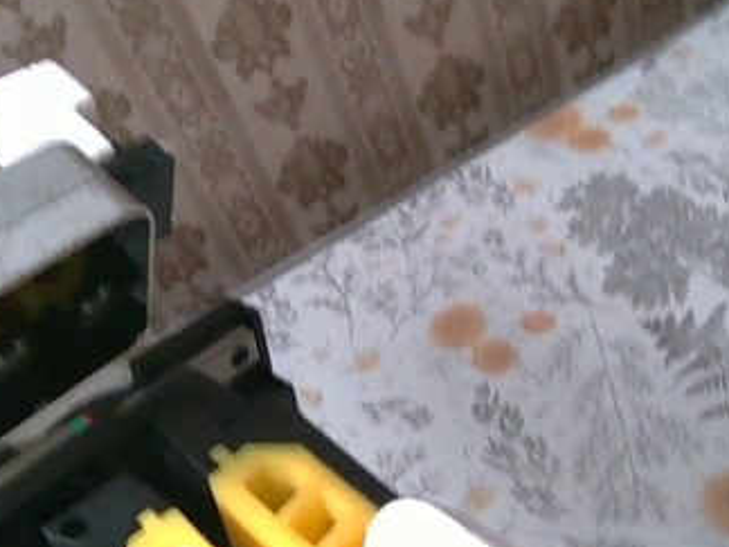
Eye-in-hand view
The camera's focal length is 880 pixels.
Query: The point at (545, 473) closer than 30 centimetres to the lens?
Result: No.
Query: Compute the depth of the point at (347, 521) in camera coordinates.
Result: 15.9 centimetres.
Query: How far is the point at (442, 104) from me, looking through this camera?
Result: 78.7 centimetres.
